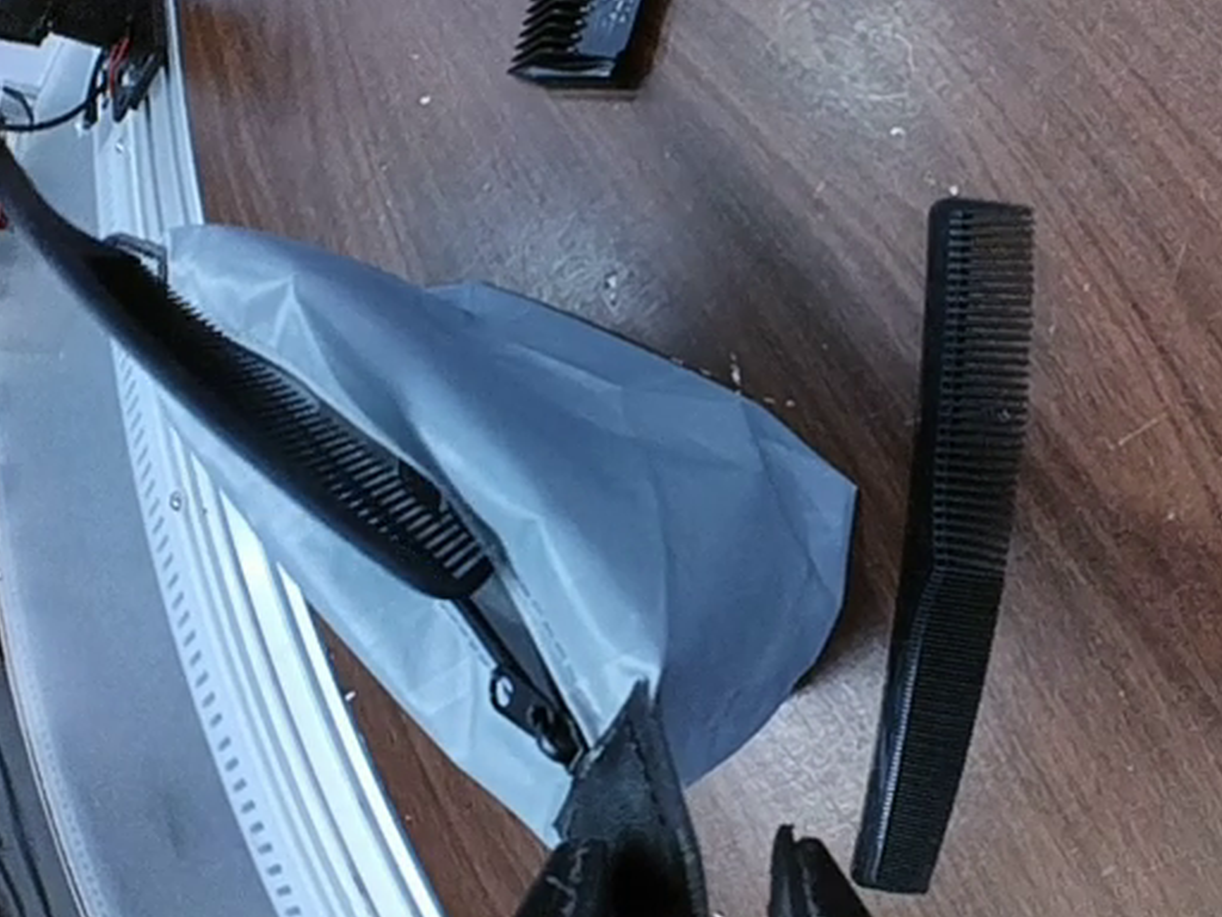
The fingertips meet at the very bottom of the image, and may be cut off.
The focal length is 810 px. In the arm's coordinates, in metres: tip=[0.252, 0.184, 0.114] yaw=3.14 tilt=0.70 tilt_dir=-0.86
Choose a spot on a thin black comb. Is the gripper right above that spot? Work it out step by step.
Thin black comb: at (974, 409)
Where the gripper would land: (688, 874)
Gap right in the picture ≈ 0.021 m
Gap up in the picture ≈ 0.068 m
Picture right, in the arm's axes = (cos(yaw), sin(yaw)) = (cos(3.14), sin(3.14)) = (-1.000, 0.002)
Picture up, in the arm's axes = (-sin(yaw), cos(yaw)) = (-0.002, -1.000)
Move = gap right × picture right + gap up × picture up = 0.021 × (-1.000, 0.002) + 0.068 × (-0.002, -1.000) = (-0.021, -0.068) m
Goal = tip + move = (0.252, 0.184) + (-0.021, -0.068) = (0.231, 0.116) m
Distance to move = √((-0.021)² + (-0.068)²) = 0.071 m
Lined up (within 0.02 m)? 0.071 ≥ 0.02, so no
